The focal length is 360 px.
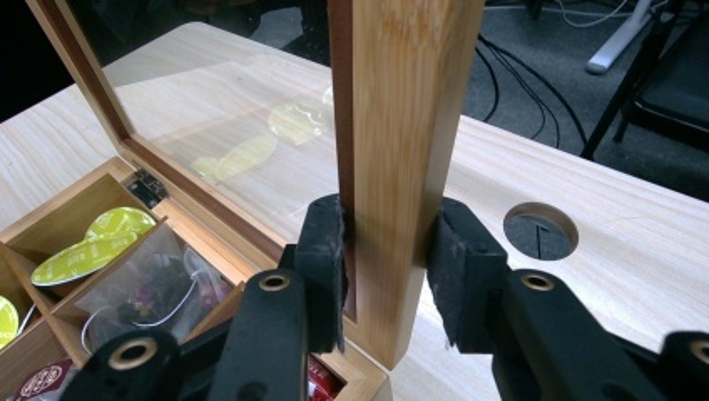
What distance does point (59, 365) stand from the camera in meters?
0.17

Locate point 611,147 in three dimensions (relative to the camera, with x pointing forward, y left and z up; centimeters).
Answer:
(110.5, -78.8, 16.0)

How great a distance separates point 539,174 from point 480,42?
1.46 meters

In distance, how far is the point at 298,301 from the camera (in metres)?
0.06

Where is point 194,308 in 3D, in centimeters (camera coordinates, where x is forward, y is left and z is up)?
(18.2, 8.0, -5.5)

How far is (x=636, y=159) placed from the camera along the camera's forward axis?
3.497 feet

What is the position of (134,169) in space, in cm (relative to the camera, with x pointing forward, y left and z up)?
(23.6, 14.3, 2.0)

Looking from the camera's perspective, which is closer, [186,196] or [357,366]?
[357,366]

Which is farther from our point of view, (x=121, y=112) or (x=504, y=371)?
(x=121, y=112)

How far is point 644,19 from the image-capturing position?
1.45 meters

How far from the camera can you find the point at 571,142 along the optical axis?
1.15 metres

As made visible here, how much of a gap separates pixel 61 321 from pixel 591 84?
1.57 m

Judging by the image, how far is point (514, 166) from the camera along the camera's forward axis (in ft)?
0.98

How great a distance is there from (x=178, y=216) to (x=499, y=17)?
1.83 metres

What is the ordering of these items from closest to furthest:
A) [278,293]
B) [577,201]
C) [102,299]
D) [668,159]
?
1. [278,293]
2. [102,299]
3. [577,201]
4. [668,159]

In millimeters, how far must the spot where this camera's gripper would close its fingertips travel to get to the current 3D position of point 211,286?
117

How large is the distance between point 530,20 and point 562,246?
1.70 metres

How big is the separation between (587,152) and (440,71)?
91.2cm

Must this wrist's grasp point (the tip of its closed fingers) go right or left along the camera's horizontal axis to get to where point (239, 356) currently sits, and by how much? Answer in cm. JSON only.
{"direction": "left", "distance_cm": 2.5}

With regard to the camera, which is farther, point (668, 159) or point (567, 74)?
point (567, 74)

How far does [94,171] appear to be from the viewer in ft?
0.78

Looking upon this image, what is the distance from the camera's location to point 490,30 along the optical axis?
1.58m

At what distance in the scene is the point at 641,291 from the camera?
0.740 ft

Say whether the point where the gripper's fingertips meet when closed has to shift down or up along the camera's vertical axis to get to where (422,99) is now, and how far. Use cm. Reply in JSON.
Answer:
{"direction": "up", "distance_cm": 2.4}

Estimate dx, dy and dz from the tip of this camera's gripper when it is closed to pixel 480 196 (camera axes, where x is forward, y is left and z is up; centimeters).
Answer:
(17.1, -9.0, 0.9)

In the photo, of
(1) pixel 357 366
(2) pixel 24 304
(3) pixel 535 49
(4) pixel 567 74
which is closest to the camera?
(1) pixel 357 366

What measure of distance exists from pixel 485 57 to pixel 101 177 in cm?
152.6
